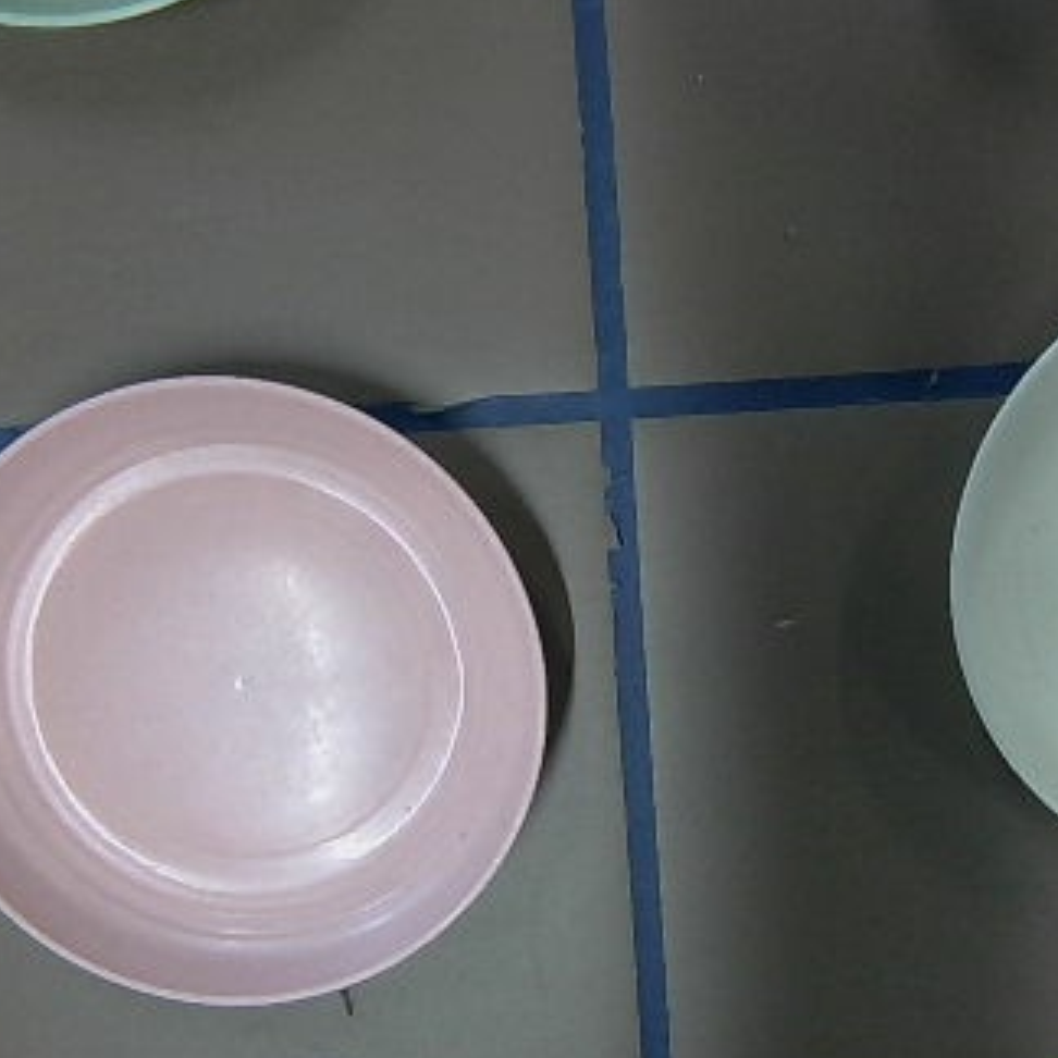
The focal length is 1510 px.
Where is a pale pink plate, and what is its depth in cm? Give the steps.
Location: (226, 700)
Edge pixels: (223, 380), (223, 1000)
Apparent size = 1000 - 380 = 620 px
True size: about 20.5 cm
Distance = focal length * true size / apparent size = 1510 * 20.5 / 620 = 49.9 cm
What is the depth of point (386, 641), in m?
0.50
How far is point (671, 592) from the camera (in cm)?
49.6
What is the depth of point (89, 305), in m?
0.48
